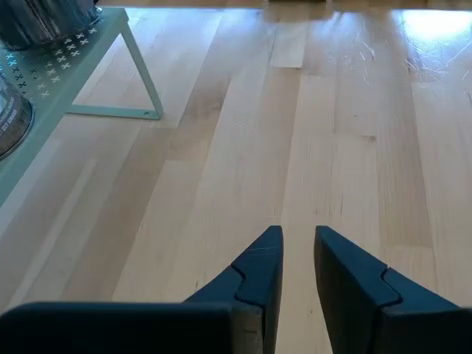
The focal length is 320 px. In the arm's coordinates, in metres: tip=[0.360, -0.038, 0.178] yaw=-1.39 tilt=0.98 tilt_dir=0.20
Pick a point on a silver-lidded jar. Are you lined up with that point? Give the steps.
Silver-lidded jar: at (31, 23)
Going straight down, the gripper lands at: (290, 343)
Offset right in the picture ≈ -0.188 m
Offset up in the picture ≈ 0.191 m
Picture right, in the arm's axes = (cos(yaw), sin(yaw)) = (cos(-1.39), sin(-1.39)) = (0.180, -0.984)
Picture up, in the arm's axes = (-sin(yaw), cos(yaw)) = (0.984, 0.180)
Move = offset right × picture right + offset up × picture up = -0.188 × (0.180, -0.984) + 0.191 × (0.984, 0.180) = (0.154, 0.219) m
Target = tip + move = (0.360, -0.038) + (0.154, 0.219) = (0.514, 0.181) m
Distance to move = √(0.154² + 0.219²) = 0.268 m
Lined up (within 0.02 m)? 0.268 ≥ 0.02, so no
